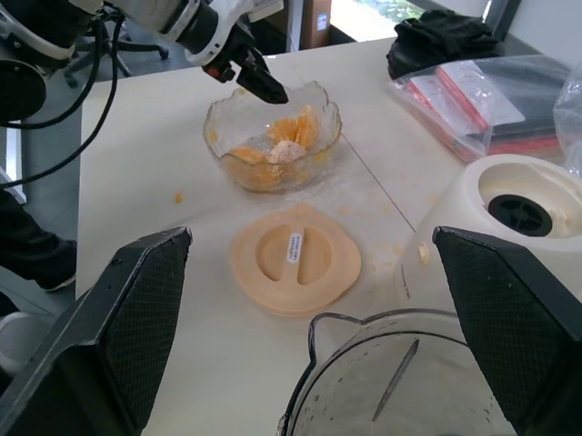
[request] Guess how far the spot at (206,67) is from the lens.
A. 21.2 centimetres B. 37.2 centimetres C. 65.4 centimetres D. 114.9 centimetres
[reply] B. 37.2 centimetres
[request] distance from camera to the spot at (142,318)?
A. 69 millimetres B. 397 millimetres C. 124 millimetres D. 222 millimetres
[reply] A. 69 millimetres
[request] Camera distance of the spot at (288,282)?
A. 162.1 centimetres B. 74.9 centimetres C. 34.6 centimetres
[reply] C. 34.6 centimetres
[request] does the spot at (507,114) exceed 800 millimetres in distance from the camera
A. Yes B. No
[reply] B. No
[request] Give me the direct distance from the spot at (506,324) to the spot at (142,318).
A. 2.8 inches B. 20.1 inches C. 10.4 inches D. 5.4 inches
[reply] A. 2.8 inches
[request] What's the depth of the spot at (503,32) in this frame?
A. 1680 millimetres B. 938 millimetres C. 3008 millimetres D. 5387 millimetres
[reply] B. 938 millimetres
